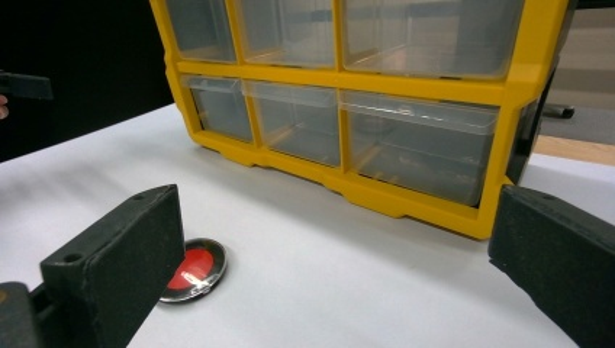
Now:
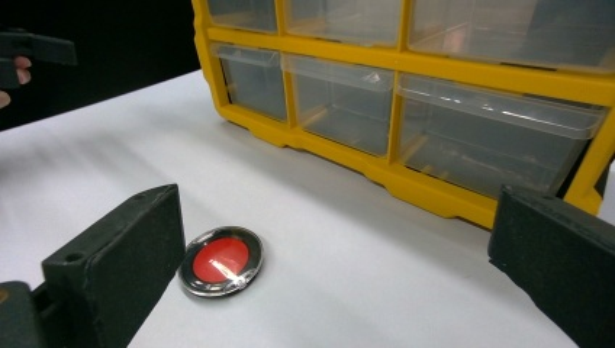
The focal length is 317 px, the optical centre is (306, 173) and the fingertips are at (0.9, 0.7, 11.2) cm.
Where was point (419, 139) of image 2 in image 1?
[373, 150]
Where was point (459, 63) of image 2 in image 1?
[386, 78]
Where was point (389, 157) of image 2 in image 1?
[342, 166]
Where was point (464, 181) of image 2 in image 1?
[411, 184]
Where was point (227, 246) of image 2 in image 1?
[194, 256]
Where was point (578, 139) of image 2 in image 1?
[484, 135]
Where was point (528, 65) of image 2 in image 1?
[440, 76]
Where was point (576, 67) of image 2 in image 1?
[475, 75]
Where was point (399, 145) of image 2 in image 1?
[350, 155]
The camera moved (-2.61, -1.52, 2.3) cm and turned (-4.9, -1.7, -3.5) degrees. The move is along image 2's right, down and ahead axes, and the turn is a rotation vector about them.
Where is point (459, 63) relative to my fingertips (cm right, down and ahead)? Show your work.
Match in image 1: (386, 78)
Lens distortion: small
Corrected for the turn = (386, 78) rotated by (4.9, 1.7, 3.5) degrees = (405, 52)
Shift in x = 405 - 459 = -54 px
Pixels from centre = 405 - 306 = 99 px
Depth = (focal length * move right - pixels from centre * move ahead) / shift = (317 * (-2.61) - 99 * 2.3) / (-54) = (-827.37 - 227.7) / (-54) = -1055.07 / (-54) = 19.5 cm
Right of the camera = (x - centre x) * depth / focal length = (459 - 306) * 19.5 / 317 = 9.4 cm
Down from the camera = (y - centre y) * depth / focal length = (63 - 173) * 19.5 / 317 = -6.8 cm
Offset = (right, down, depth) - fingertips = (9.4, -6.8, 19.5) - (0.9, 0.7, 11.2) = (8.5, -7.5, 8.3) cm
Would closing now pinch that exact spot? no
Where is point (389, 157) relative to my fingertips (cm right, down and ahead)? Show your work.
Match in image 1: (342, 166)
Lens distortion: small
Corrected for the turn = (342, 166) rotated by (4.9, 1.7, 3.5) degrees = (353, 141)
Shift in x = 353 - 389 = -36 px
Pixels from centre = 353 - 306 = 47 px
Depth = (focal length * move right - pixels from centre * move ahead) / shift = (317 * (-2.61) - 47 * 2.3) / (-36) = (-827.37 - 108.1) / (-36) = -935.47 / (-36) = 26.0 cm
Right of the camera = (x - centre x) * depth / focal length = (389 - 306) * 26.0 / 317 = 6.8 cm
Down from the camera = (y - centre y) * depth / focal length = (157 - 173) * 26.0 / 317 = -1.3 cm
Offset = (right, down, depth) - fingertips = (6.8, -1.3, 26.0) - (0.9, 0.7, 11.2) = (5.9, -2.0, 14.8) cm
Would closing now pinch that exact spot? no
